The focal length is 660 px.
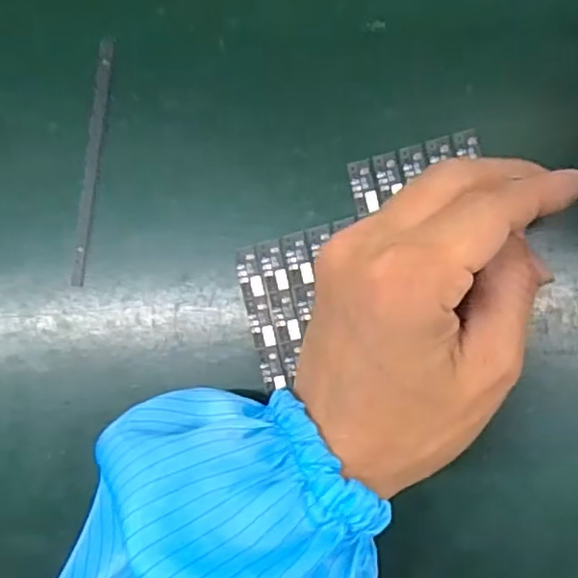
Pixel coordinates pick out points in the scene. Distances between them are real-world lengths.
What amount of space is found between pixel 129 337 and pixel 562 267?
171 millimetres

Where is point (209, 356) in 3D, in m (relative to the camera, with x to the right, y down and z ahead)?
(-0.032, 0.027, 0.263)

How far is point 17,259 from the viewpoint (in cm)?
28.3

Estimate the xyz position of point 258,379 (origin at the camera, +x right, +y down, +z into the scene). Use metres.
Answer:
(-0.012, 0.036, 0.257)

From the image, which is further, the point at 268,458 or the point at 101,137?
the point at 101,137

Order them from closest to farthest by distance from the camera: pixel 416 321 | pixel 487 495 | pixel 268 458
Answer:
pixel 416 321 < pixel 268 458 < pixel 487 495

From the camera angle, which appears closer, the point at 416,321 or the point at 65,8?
the point at 416,321

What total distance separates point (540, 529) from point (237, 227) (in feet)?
0.540

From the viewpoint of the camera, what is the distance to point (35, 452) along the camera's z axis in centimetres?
27.5

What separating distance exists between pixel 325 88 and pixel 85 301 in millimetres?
128

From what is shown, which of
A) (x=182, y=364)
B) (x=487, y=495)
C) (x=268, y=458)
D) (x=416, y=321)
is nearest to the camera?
(x=416, y=321)

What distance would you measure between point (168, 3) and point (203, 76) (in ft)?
0.111

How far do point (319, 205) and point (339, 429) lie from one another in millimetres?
98

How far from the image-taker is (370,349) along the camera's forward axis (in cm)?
18.5

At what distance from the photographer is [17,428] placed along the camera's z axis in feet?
0.913

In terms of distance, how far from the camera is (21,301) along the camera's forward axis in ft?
0.915

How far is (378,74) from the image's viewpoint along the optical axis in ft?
0.862

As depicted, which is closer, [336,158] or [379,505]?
[379,505]

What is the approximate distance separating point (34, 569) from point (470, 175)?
22.9 cm

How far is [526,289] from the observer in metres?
0.202

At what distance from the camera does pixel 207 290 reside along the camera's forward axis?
0.266 metres

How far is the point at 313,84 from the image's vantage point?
26.7cm

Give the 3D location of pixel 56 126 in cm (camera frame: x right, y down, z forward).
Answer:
(-9.5, -6.5, 28.2)
